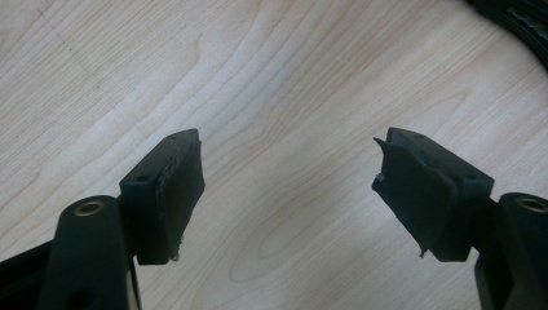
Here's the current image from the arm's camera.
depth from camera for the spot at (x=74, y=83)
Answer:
Approximately 18.2 centimetres
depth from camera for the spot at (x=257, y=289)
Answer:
Approximately 16.3 centimetres
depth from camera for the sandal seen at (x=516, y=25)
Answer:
Approximately 15.9 centimetres
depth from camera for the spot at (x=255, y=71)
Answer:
Approximately 17.3 centimetres
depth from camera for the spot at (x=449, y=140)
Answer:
Approximately 16.1 centimetres
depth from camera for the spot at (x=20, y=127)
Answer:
Approximately 18.2 centimetres
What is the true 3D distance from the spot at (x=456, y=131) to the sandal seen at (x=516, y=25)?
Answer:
Approximately 6.9 centimetres
